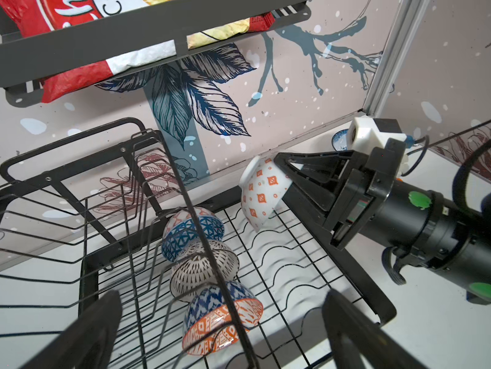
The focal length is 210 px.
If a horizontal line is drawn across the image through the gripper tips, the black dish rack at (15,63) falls above it.
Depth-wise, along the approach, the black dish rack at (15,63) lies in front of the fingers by 153 mm.
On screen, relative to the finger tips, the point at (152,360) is lower.
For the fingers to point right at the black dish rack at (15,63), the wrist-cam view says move up.
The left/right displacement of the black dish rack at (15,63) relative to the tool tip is 188 mm to the left.
